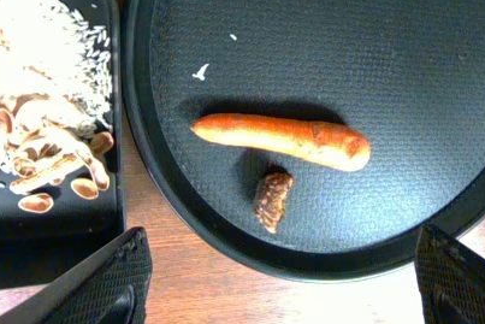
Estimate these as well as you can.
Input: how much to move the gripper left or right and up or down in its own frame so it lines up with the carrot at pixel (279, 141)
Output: 0.4cm to the left / 6.6cm down
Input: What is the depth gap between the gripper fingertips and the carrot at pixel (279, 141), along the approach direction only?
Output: 16.1cm
